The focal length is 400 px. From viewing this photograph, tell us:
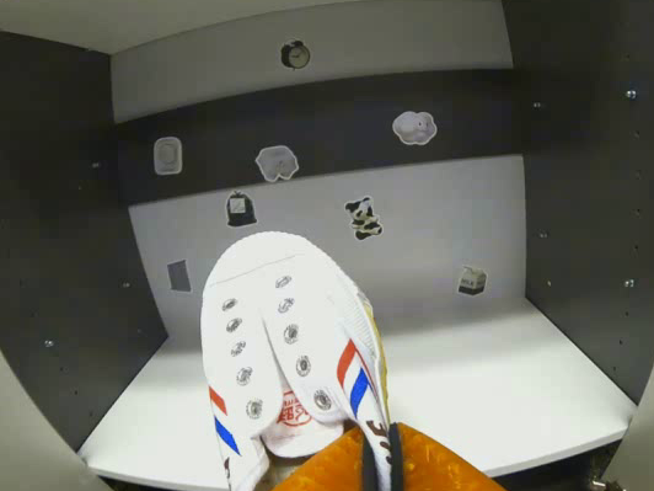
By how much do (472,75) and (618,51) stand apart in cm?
21.3

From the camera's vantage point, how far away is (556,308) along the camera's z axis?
381mm

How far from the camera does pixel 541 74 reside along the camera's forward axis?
316 mm

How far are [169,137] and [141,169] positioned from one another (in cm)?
5.6

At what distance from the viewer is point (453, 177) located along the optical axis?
42.5 centimetres

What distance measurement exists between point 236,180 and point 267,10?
0.229 meters

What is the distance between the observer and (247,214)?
17.59 inches

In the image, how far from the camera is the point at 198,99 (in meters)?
0.407

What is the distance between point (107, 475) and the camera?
246 millimetres

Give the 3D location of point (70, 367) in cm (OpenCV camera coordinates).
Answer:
(-24.6, 12.8, 29.5)

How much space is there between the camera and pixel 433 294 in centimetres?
47.2

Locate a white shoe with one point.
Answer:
[285,352]

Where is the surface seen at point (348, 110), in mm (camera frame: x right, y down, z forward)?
(21, -168, 406)

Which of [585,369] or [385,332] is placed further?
[385,332]

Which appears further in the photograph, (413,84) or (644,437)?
(413,84)

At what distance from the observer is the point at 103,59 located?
382 millimetres

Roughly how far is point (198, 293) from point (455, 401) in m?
0.338

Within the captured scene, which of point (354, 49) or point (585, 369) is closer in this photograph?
point (585, 369)
